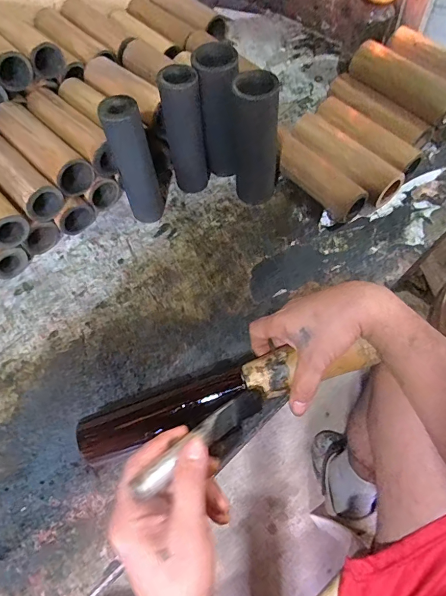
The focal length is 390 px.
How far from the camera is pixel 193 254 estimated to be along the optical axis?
555mm

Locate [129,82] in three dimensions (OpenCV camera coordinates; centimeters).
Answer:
(-13.6, -31.4, 57.0)

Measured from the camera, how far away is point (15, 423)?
1.492ft

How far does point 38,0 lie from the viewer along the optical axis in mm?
680

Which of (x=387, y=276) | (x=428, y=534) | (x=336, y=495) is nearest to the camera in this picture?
(x=428, y=534)

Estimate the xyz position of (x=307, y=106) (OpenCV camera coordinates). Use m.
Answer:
(0.149, -0.338, 0.690)

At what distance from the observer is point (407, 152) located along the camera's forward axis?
0.549m

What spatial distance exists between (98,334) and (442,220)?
503 mm

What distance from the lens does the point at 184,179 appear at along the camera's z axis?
0.593m

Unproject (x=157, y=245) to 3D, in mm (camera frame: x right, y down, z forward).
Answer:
(-95, -76, 570)

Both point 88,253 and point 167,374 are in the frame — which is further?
point 88,253

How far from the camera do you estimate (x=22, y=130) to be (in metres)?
0.543

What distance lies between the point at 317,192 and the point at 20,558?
0.562m

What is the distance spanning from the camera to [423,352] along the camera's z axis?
33.1 centimetres

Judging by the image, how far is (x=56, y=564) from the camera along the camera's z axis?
0.378 meters

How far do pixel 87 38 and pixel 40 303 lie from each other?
1.500ft

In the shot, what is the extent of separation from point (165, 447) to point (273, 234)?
0.351 metres

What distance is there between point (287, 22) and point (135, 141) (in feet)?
1.738

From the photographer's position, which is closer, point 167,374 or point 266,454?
point 167,374

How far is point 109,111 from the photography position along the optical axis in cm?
44.4

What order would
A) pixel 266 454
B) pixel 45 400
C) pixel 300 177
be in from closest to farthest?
1. pixel 45 400
2. pixel 300 177
3. pixel 266 454

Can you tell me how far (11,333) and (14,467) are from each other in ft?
0.552

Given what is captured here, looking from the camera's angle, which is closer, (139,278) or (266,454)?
(139,278)
